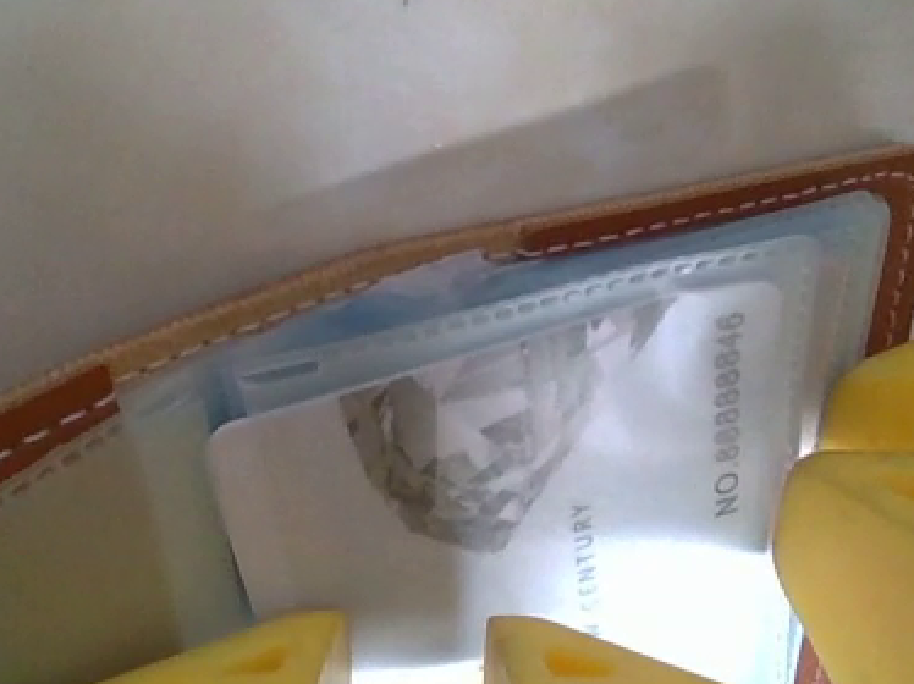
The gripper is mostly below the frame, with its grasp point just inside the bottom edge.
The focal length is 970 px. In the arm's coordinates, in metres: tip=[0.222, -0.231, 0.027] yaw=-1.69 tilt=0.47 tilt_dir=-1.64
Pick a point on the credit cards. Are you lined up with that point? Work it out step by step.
Credit cards: pixel (546, 475)
Going straight down, the gripper lands at: (400, 638)
Error right in the image ≈ 0.016 m
Error up in the image ≈ 0.015 m
Image right, in the arm's axes = (cos(yaw), sin(yaw)) = (cos(-1.69), sin(-1.69)) = (-0.119, -0.993)
Image up, in the arm's axes = (-sin(yaw), cos(yaw)) = (0.993, -0.119)
Move = error right × image right + error up × image up = 0.016 × (-0.119, -0.993) + 0.015 × (0.993, -0.119) = (0.013, -0.018) m
New position = tip + move = (0.222, -0.231) + (0.013, -0.018) = (0.235, -0.249) m
Length of the move = √(0.013² + (-0.018)²) = 0.022 m
Lined up (within 0.02 m)? 0.022 ≥ 0.02, so no
